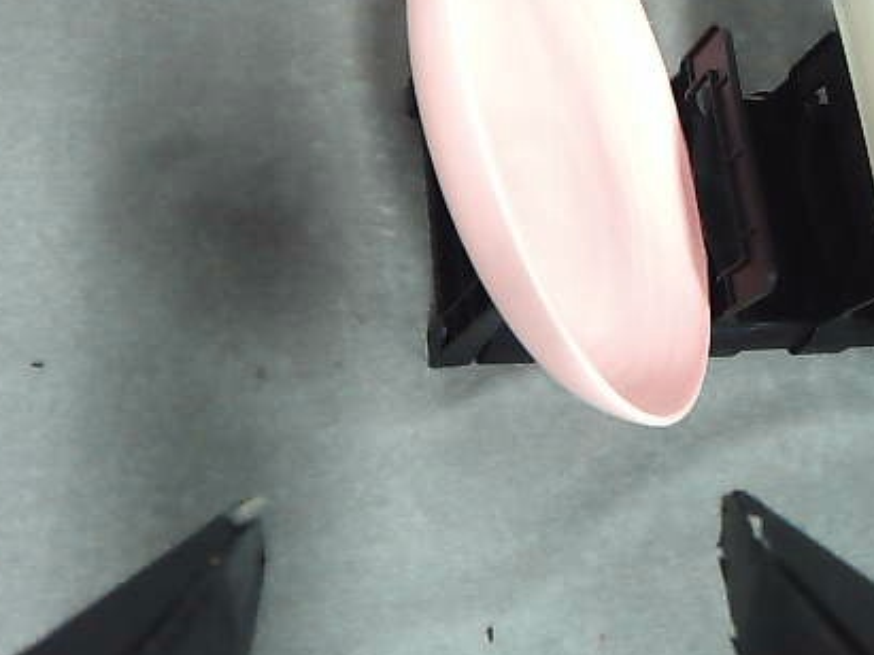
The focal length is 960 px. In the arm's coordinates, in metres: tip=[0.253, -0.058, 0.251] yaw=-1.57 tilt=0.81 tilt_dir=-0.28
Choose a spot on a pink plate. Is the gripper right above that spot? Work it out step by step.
Pink plate: pixel (553, 126)
Going straight down, the gripper lands at: (310, 648)
Offset right in the image ≈ 0.062 m
Offset up in the image ≈ 0.164 m
Image right, in the arm's axes = (cos(yaw), sin(yaw)) = (cos(-1.57), sin(-1.57)) = (0.001, -1.000)
Image up, in the arm's axes = (-sin(yaw), cos(yaw)) = (1.000, 0.001)
Move = offset right · image right + offset up · image up = 0.062 · (0.001, -1.000) + 0.164 · (1.000, 0.001) = (0.164, -0.062) m
Goal = tip + move = (0.253, -0.058) + (0.164, -0.062) = (0.417, -0.120) m
Length of the move = √(0.164² + (-0.062)²) = 0.175 m
Lined up (within 0.02 m)? 0.175 ≥ 0.02, so no
